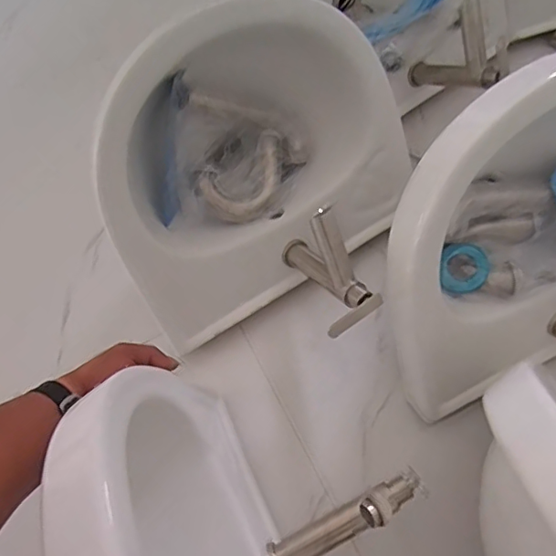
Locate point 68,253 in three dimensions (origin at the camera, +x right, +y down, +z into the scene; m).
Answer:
(-0.384, -0.045, 0.954)

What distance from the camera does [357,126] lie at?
2.278ft

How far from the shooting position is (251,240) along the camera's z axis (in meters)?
0.711

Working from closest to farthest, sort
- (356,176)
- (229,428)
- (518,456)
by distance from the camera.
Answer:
(518,456), (229,428), (356,176)

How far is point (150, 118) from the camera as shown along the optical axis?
58.1cm

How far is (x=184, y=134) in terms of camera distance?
65.2 centimetres

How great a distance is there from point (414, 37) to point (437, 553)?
2.344 feet

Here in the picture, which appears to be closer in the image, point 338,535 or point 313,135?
point 338,535

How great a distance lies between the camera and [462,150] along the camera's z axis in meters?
0.482

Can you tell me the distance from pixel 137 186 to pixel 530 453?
0.483m

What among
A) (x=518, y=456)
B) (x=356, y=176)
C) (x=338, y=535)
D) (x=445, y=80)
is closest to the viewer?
(x=518, y=456)

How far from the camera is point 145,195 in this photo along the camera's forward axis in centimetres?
63.9

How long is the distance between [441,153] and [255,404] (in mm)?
384

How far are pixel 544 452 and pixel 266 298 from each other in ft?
1.315

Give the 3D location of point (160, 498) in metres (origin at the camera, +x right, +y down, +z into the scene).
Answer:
(-0.116, 0.217, 0.520)

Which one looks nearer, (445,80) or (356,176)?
(356,176)

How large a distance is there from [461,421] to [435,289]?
8.31 inches

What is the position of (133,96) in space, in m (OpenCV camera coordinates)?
(-0.152, -0.191, 0.545)

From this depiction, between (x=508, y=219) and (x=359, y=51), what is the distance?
0.916 ft

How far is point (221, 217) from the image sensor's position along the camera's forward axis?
684mm

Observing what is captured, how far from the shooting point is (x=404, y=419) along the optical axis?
676mm

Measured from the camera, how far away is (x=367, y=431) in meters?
0.673
